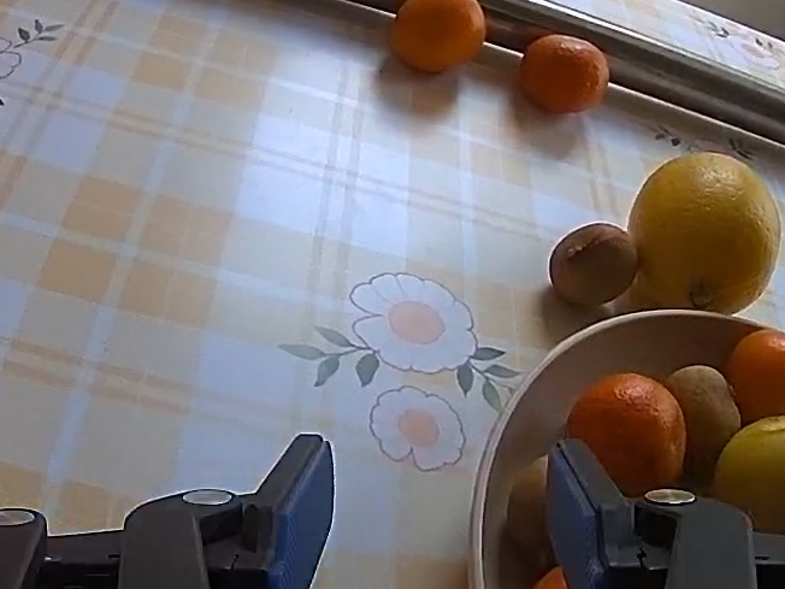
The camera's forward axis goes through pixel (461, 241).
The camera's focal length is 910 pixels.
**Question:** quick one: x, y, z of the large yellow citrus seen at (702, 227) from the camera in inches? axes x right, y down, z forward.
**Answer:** [3.4, -0.2, 11.2]

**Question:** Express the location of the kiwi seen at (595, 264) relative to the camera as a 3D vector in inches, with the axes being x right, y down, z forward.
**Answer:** [2.0, 0.2, 11.2]

